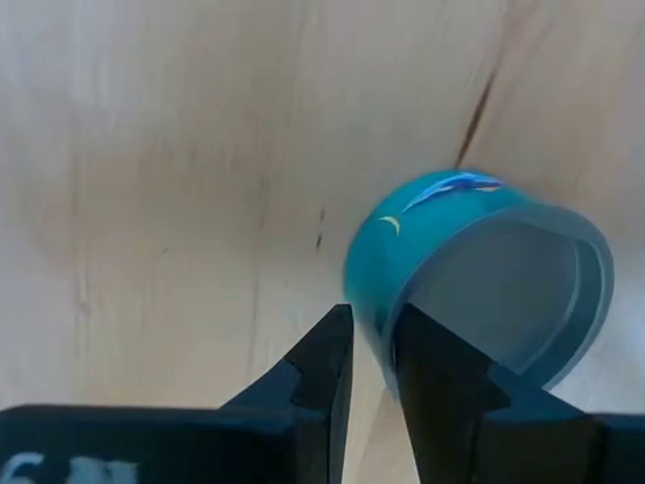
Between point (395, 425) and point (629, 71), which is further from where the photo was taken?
point (395, 425)

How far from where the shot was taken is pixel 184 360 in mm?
124

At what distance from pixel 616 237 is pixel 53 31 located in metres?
0.169

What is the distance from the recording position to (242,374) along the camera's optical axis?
0.427ft

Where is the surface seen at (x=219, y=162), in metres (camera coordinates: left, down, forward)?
(0.024, -0.019, 0.104)

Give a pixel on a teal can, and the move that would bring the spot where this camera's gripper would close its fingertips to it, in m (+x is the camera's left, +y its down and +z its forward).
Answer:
(475, 289), offset (-0.034, -0.006, 0.021)

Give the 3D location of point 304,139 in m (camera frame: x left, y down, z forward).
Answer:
(0.004, -0.025, 0.107)

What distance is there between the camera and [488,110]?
0.115 metres

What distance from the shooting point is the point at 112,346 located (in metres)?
0.116

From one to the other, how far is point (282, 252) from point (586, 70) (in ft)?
0.318

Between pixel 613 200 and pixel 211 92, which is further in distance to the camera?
pixel 613 200

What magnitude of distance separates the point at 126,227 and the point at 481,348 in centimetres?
11.0

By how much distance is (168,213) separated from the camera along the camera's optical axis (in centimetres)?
10.6

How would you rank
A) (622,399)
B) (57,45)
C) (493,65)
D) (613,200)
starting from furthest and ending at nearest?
(622,399)
(613,200)
(493,65)
(57,45)

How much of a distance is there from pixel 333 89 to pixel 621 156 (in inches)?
3.73

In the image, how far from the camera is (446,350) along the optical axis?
0.078m

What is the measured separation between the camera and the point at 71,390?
0.119m

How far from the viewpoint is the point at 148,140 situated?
9.8 centimetres
